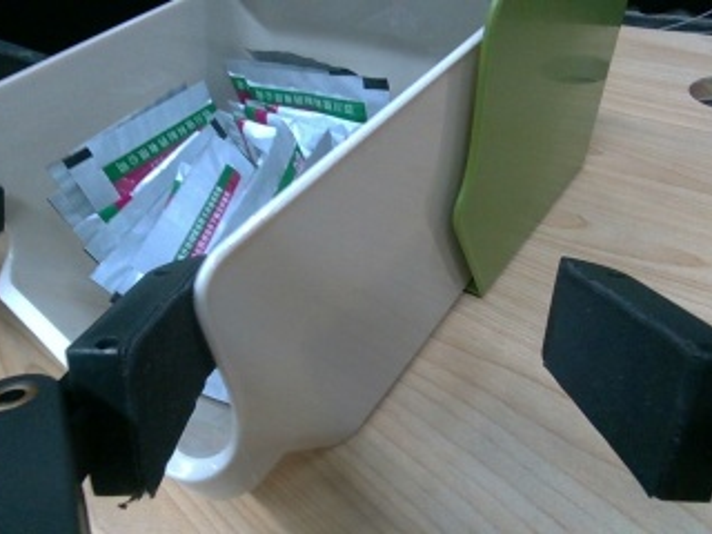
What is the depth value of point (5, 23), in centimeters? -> About 54.6 cm.
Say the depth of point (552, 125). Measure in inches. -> Depth: 7.8 in.
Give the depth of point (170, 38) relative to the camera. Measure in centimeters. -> Around 19.2 cm.
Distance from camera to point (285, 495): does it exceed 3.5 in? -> Yes.
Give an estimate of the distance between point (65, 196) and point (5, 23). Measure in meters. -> Somewhere around 0.549 m.
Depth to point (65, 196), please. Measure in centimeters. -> I'd say 17.4 cm.
